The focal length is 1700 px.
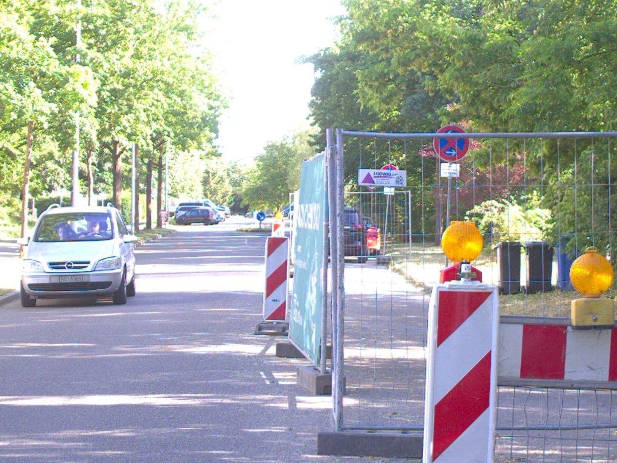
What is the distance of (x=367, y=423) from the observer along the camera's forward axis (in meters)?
12.2

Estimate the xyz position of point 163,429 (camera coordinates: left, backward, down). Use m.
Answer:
(0.98, -11.61, 1.34)

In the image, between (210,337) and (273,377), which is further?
(210,337)

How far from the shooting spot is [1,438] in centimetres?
1128

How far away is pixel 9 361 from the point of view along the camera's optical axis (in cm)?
1713

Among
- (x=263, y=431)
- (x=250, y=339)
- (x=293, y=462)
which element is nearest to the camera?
(x=293, y=462)

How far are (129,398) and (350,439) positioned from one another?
3491 mm

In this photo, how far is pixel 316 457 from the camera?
10495 millimetres

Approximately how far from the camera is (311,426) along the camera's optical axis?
12025 millimetres

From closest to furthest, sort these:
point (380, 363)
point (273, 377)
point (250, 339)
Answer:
point (273, 377), point (380, 363), point (250, 339)

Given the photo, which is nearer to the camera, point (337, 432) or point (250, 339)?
point (337, 432)

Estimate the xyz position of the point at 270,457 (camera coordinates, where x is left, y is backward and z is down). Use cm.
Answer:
(23, -1038, 136)

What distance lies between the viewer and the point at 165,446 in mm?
10830

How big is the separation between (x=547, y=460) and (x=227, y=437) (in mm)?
2117

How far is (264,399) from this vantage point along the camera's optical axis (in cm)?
1357

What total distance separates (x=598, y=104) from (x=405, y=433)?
10540mm

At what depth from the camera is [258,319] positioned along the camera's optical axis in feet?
75.5

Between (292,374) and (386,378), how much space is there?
0.85 metres

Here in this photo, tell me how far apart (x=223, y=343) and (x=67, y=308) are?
787cm

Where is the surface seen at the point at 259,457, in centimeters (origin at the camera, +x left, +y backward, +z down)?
(30, -1032, 136)

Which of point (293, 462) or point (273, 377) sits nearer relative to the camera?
point (293, 462)

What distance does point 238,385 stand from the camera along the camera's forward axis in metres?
14.5

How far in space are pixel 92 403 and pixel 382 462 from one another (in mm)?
3773
